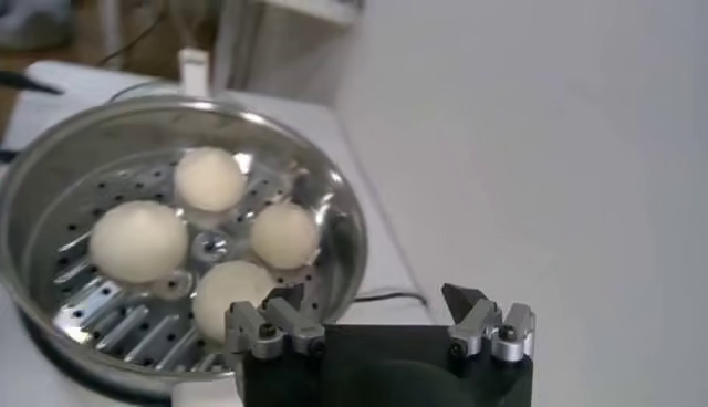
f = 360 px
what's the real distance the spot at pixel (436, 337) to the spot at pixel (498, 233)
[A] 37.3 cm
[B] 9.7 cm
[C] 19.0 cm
A
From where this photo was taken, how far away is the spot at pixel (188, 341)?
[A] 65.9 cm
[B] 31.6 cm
B
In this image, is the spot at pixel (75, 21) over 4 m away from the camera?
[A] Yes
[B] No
B
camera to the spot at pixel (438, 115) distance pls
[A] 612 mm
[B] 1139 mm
A
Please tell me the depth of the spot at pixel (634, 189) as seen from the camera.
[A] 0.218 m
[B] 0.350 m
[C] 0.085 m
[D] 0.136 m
B
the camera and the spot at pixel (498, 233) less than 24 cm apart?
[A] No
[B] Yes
A
